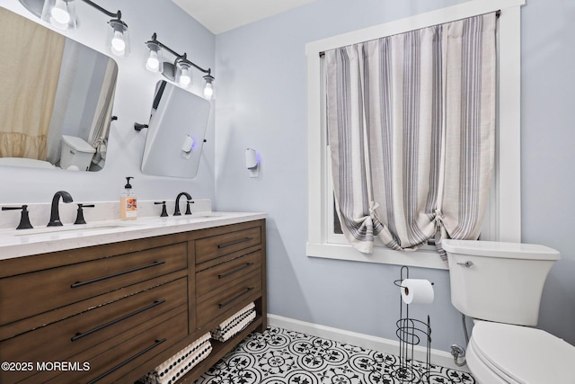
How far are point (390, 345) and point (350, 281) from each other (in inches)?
18.6

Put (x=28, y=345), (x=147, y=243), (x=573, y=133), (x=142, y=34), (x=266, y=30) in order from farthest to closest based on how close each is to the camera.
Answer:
1. (x=266, y=30)
2. (x=142, y=34)
3. (x=573, y=133)
4. (x=147, y=243)
5. (x=28, y=345)

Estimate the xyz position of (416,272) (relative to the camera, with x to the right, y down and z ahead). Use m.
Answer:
(0.83, 0.52, 1.75)

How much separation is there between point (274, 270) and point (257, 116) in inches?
50.8

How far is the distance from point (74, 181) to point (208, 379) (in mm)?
1354

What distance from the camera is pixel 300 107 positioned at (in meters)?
2.12

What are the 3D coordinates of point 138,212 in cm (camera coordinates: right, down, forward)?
(-100, 14, 182)

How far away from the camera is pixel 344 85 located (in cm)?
194

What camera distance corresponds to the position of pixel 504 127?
155 cm

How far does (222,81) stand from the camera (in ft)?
8.15

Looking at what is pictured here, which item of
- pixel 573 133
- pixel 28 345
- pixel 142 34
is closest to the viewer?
pixel 28 345

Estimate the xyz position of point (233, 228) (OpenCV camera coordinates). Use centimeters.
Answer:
(-35, 24, 177)

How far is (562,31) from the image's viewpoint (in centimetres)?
145

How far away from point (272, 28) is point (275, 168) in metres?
1.16

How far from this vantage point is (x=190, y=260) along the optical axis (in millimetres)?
1436

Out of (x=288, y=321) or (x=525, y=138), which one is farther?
(x=288, y=321)

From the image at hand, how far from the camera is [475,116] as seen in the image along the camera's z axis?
159 centimetres

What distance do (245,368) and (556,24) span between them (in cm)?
262

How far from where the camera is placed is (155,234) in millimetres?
1242

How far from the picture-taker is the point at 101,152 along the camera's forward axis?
64.0 inches

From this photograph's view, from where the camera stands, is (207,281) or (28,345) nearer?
(28,345)

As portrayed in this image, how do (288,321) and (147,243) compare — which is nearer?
(147,243)

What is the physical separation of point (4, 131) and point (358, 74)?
6.47ft
